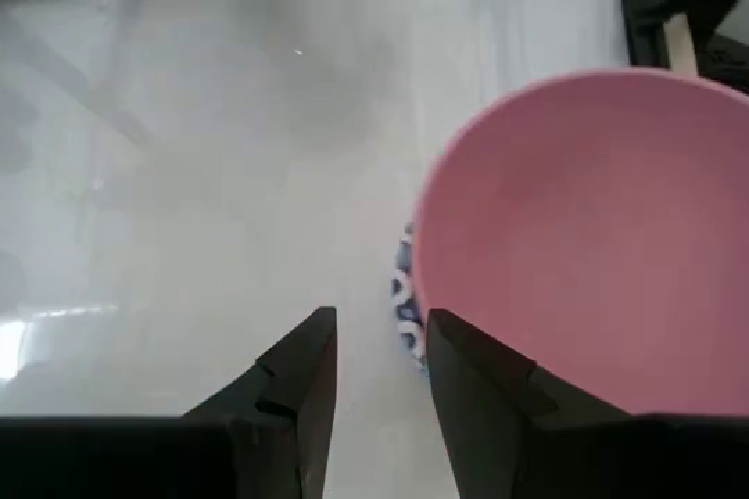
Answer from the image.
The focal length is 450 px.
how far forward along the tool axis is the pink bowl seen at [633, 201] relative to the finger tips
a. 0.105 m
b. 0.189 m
a.

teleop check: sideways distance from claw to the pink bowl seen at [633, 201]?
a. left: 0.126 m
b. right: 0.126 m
b.

